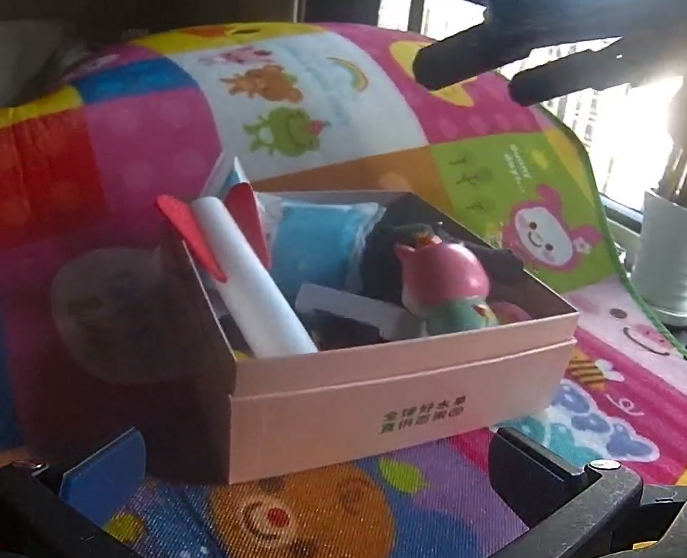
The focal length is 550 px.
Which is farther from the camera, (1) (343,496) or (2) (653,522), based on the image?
(1) (343,496)

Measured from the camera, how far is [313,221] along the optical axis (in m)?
0.350

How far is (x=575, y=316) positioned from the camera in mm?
286

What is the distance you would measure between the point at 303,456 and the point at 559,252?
15.62 inches

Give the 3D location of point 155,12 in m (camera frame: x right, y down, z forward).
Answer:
(-0.412, -0.603, 1.079)

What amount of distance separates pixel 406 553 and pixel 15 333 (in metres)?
0.271

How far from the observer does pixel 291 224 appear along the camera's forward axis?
34.5 cm

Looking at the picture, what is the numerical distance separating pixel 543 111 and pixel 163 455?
59.7 centimetres

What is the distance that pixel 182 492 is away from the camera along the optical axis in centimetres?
22.4

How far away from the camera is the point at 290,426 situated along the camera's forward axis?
22.9cm

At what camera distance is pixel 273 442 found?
230 millimetres

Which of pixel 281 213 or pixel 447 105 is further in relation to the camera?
pixel 447 105

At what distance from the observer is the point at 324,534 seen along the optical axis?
0.217 m

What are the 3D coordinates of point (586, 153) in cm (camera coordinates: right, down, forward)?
(30.9, -16.0, 63.8)

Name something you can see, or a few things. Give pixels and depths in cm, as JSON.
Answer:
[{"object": "box", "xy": [408, 400], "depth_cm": 25.2}, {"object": "pink toy", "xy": [442, 283], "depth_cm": 28.7}]

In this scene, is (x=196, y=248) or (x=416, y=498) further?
(x=196, y=248)

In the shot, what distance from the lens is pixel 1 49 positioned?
2.539 feet

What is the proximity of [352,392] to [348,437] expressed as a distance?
1.08 inches
